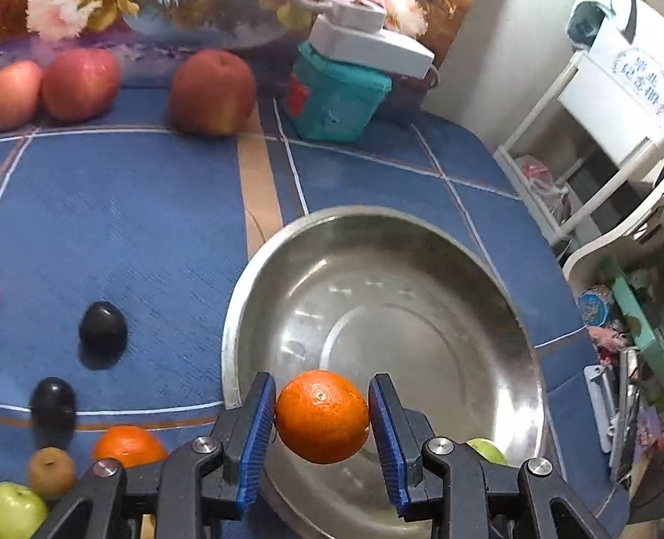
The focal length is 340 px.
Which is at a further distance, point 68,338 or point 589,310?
point 589,310

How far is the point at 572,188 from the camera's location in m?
0.71

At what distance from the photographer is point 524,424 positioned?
205 millimetres

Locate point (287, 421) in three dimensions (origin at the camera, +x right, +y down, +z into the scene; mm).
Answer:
(-15, 52, 106)

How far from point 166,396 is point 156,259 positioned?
83 millimetres

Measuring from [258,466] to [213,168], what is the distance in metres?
0.22

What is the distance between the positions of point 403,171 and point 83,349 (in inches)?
13.13

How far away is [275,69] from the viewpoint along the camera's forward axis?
0.32 meters

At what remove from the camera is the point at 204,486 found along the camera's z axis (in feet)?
0.20

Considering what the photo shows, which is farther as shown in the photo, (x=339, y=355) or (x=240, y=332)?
(x=339, y=355)

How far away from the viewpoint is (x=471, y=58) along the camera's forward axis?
424 millimetres

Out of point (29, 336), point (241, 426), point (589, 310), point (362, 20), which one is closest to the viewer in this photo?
point (241, 426)

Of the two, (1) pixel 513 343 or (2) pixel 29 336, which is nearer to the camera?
(2) pixel 29 336

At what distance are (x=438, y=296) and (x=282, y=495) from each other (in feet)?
0.64

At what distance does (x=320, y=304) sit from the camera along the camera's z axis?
0.22 metres

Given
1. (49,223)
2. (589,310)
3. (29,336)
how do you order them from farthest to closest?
1. (589,310)
2. (49,223)
3. (29,336)

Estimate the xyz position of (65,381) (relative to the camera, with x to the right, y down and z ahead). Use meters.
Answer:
(-0.129, 0.052, 0.118)

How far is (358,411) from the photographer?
10.8cm

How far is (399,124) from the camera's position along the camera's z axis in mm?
418

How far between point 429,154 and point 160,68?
33.8cm

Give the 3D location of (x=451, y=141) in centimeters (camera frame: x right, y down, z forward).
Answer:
(18.5, -20.0, 47.3)

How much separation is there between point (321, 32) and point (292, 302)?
0.768 feet

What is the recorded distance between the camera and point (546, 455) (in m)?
0.22
